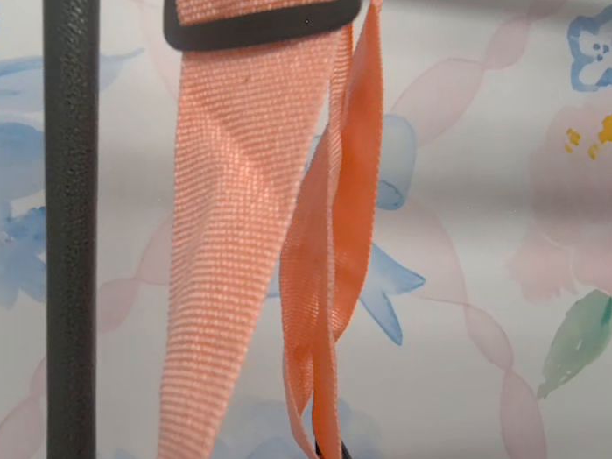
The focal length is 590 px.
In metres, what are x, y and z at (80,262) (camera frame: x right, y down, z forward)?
(-0.061, 0.008, 0.150)

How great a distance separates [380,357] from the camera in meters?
0.438

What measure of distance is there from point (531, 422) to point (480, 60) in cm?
26.0

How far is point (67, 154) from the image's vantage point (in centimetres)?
14.4

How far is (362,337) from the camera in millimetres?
430

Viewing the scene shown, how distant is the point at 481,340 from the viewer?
46.5cm

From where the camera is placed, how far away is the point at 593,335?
497 millimetres

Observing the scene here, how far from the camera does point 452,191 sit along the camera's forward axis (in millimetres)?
439

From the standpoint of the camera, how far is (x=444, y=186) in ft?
1.432

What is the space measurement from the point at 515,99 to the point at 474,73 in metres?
0.037

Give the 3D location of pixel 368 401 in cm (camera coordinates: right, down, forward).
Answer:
(4.0, 11.6, 43.9)

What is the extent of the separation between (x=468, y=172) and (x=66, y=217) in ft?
1.128

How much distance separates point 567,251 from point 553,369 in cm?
8.5

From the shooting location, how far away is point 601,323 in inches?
19.61

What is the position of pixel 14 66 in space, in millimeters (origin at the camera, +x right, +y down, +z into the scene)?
(-172, -90, 321)

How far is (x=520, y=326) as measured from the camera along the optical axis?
18.68 inches
